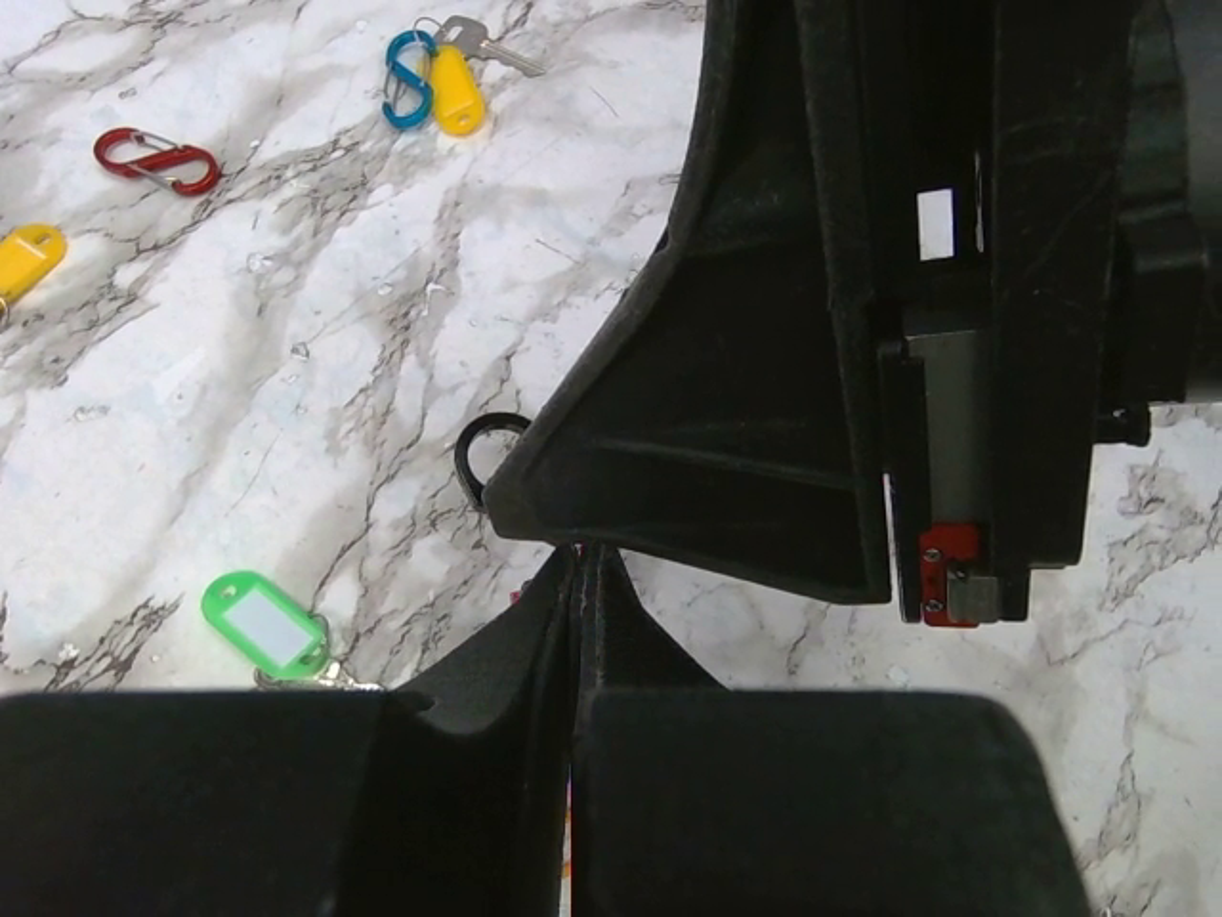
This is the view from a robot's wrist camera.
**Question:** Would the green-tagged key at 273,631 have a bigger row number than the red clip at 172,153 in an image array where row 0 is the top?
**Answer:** Yes

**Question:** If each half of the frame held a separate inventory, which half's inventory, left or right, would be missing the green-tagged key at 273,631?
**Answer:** Right

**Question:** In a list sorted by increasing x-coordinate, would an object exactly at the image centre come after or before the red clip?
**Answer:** After

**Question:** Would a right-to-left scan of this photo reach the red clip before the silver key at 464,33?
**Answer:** No

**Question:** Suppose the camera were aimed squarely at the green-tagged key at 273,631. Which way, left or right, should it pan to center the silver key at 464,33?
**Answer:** Right

